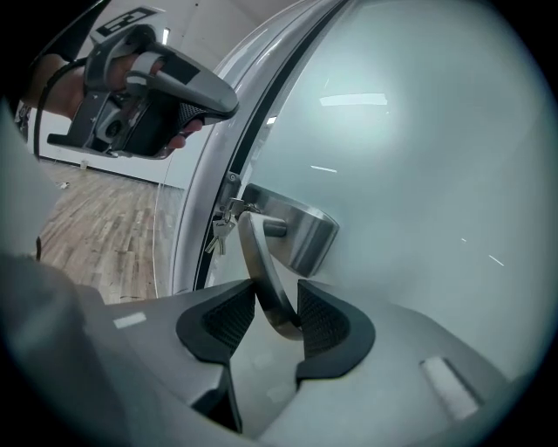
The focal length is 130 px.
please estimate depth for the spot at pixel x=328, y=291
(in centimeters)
Around 7.7 cm.

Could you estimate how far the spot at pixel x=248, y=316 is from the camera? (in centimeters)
Looks like 8.3 cm.

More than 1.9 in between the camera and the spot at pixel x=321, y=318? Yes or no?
yes

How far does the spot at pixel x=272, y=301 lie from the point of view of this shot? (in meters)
The spot at pixel x=272, y=301 sits about 0.085 m away.

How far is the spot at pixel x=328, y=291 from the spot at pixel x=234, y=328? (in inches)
I get 2.6 in.

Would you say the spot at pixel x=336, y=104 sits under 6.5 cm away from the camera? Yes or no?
no

